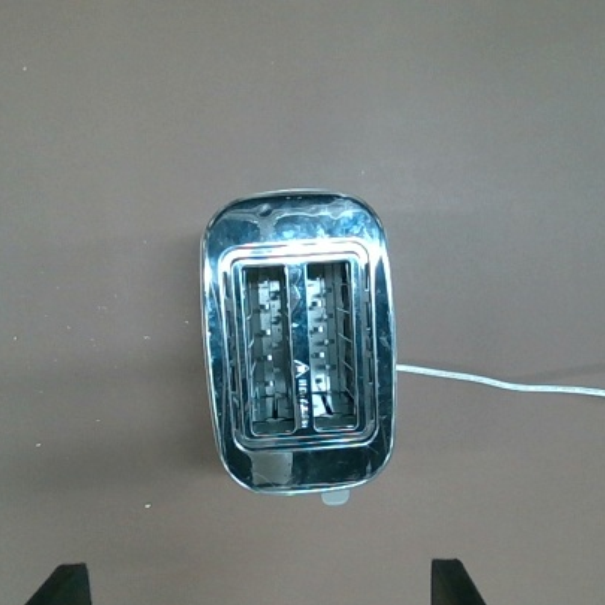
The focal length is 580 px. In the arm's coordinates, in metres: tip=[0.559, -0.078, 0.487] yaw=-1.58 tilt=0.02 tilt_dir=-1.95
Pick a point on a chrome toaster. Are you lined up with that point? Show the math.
Chrome toaster: pixel (296, 360)
Spot straight below the gripper: (276, 372)
Gap right in the image ≈ 0.018 m
Gap up in the image ≈ 0.021 m
Image right, in the arm's axes = (cos(yaw), sin(yaw)) = (cos(-1.58), sin(-1.58)) = (-0.009, -1.000)
Image up, in the arm's axes = (-sin(yaw), cos(yaw)) = (1.000, -0.009)
Move = gap right × image right + gap up × image up = 0.018 × (-0.009, -1.000) + 0.021 × (1.000, -0.009) = (0.021, -0.018) m
Goal = tip + move = (0.559, -0.078) + (0.021, -0.018) = (0.580, -0.096) m
Distance to move = √(0.021² + (-0.018)²) = 0.028 m
Lined up (within 0.02 m)? 0.028 ≥ 0.02, so no
